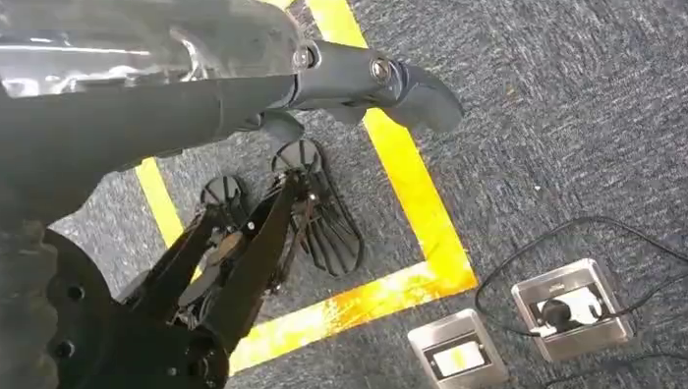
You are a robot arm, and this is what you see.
Of the spot at pixel [573, 248] and the spot at pixel [438, 311], the camera is closer to the spot at pixel [573, 248].
The z-distance from the camera to the spot at pixel [657, 295] is 50.3 centimetres.
The spot at pixel [305, 288] lies at roughly 73.4 centimetres from the camera.
The spot at pixel [262, 173] and the spot at pixel [305, 288] sit about 21.6 centimetres from each other.
Looking through the camera, the spot at pixel [287, 360] is about 76.5 centimetres away.
The Euclidean distance from the spot at pixel [657, 295] to the spot at pixel [573, 248] measures 11.1 centimetres.
A string stretched from the spot at pixel [438, 311] to the spot at pixel [388, 249] would measure 12.2 centimetres.
